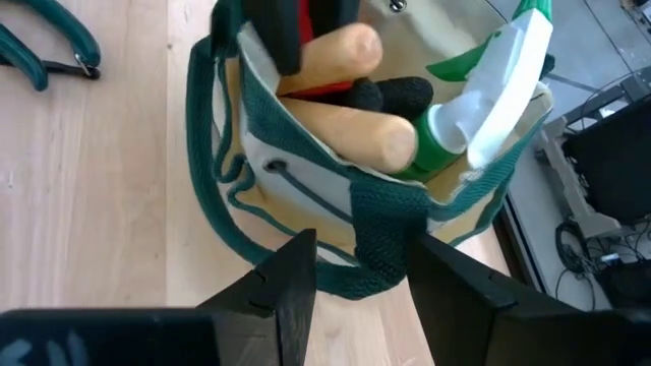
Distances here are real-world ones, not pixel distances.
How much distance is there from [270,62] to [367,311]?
183mm

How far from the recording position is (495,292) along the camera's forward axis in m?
0.063

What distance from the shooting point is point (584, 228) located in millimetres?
1860

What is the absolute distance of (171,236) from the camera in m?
0.199

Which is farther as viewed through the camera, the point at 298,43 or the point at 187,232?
the point at 187,232

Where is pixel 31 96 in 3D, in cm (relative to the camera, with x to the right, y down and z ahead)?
(-17.8, -5.4, 19.6)

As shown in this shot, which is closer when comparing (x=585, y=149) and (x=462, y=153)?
(x=462, y=153)

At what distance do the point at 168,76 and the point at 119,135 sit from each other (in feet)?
0.197

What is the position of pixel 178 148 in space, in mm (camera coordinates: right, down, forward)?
(-101, -25, 222)

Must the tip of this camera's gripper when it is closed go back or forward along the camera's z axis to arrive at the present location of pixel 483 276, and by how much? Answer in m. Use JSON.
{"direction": "back", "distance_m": 0.039}

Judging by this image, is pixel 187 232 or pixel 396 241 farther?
pixel 187 232

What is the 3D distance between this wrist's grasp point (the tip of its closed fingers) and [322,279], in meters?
0.028

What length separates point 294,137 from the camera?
0.111 meters

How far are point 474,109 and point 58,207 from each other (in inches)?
8.58

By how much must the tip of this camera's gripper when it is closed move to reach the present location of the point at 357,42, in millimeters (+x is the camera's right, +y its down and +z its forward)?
(0, -67, 1)

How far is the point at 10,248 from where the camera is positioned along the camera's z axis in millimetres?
164

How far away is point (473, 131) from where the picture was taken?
12.9cm

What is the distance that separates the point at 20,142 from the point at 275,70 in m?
0.166

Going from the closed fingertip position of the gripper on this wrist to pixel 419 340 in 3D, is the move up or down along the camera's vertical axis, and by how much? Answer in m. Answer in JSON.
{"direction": "down", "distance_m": 0.097}

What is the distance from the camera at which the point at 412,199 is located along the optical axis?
0.102 metres

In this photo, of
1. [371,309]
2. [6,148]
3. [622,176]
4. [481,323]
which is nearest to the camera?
[481,323]

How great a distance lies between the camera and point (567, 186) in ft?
6.304

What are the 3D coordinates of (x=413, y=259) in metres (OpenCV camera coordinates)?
(0.025, 0.022, 0.096)

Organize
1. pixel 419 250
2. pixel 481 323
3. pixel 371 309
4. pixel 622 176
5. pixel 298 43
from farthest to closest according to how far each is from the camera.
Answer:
1. pixel 622 176
2. pixel 371 309
3. pixel 298 43
4. pixel 419 250
5. pixel 481 323

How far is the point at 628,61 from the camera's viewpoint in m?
3.389

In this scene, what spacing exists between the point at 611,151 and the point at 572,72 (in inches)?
61.31

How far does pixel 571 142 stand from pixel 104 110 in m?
2.365
